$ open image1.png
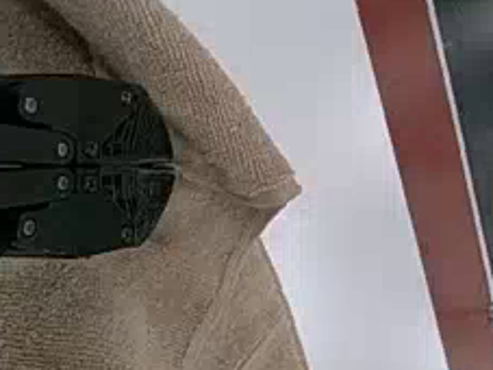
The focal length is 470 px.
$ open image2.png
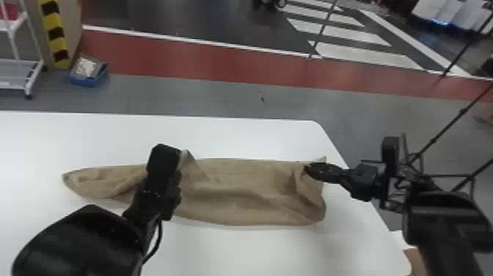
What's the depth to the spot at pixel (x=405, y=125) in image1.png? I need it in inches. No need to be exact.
91
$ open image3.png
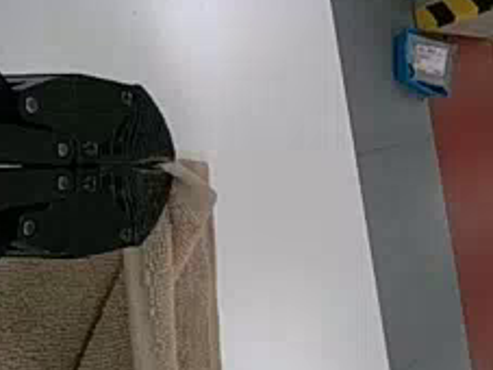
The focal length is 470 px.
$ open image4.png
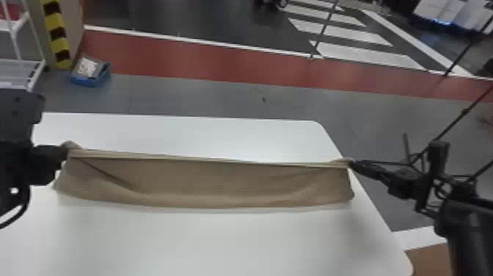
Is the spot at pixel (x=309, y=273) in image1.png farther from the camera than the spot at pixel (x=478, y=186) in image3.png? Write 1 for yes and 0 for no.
0
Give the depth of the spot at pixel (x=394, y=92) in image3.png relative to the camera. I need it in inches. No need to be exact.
72
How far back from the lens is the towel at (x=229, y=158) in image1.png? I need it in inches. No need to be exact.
10
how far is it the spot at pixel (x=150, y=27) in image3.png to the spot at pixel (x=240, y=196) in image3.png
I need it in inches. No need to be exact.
5
